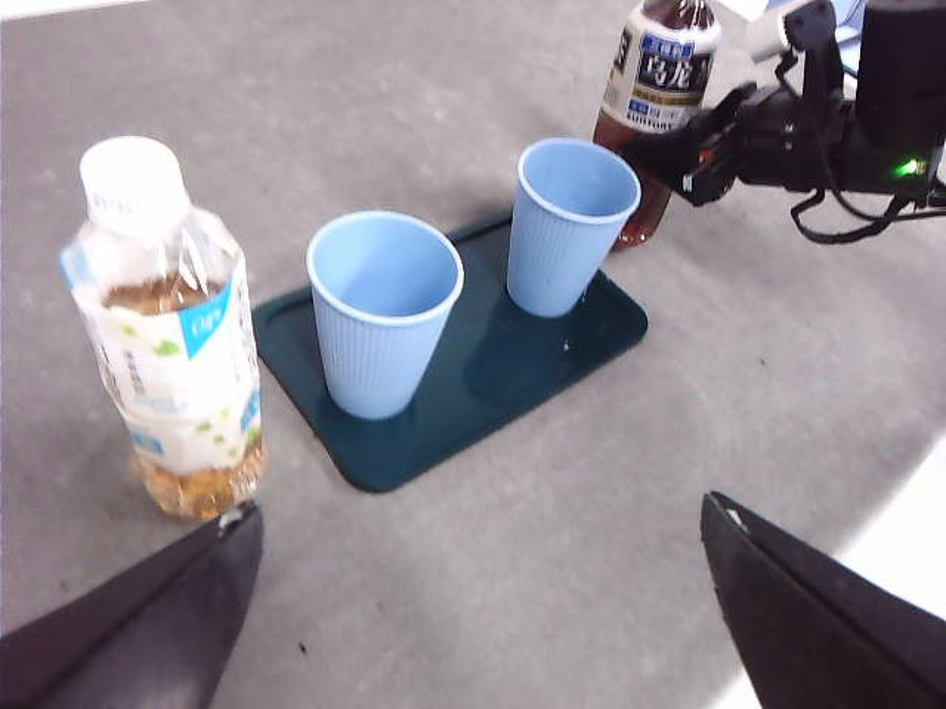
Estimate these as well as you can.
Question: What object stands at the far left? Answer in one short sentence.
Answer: It is a clear plastic bottle with a white cap and a brownish drink inside.

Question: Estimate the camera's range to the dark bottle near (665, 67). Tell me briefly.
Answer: Close to 45.2cm.

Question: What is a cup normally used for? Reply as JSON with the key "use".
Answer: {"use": "holding drinks"}

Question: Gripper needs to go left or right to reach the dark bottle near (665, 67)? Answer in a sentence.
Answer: I'd say right.

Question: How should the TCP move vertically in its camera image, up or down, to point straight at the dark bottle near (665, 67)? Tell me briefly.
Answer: Should be up.

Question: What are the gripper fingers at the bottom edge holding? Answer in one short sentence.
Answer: They are open and holding nothing.

